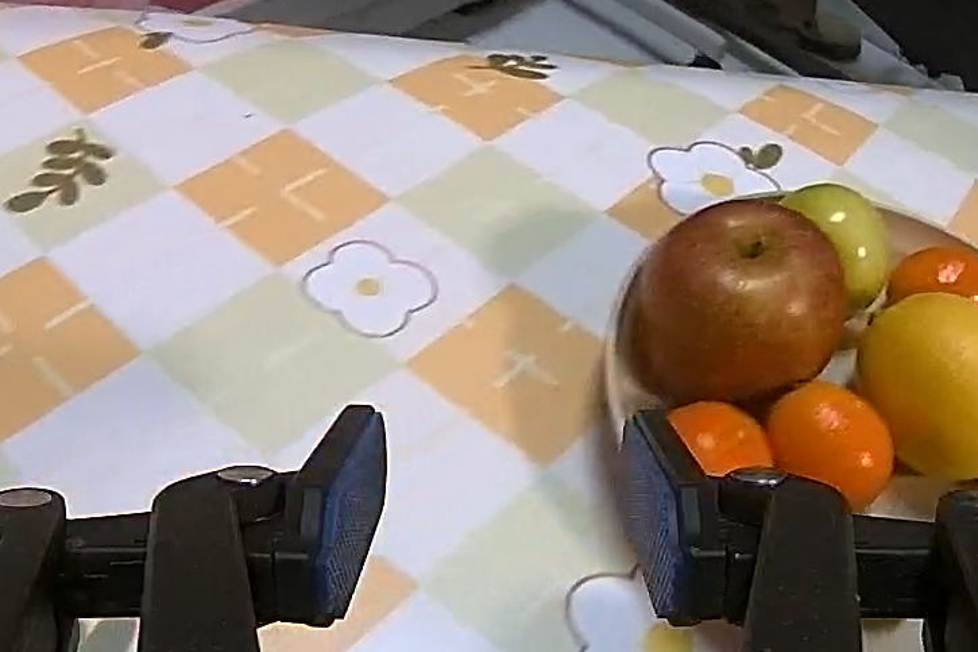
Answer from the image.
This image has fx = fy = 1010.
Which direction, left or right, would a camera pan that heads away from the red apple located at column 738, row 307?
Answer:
left
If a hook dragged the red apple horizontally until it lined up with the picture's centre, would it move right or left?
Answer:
left
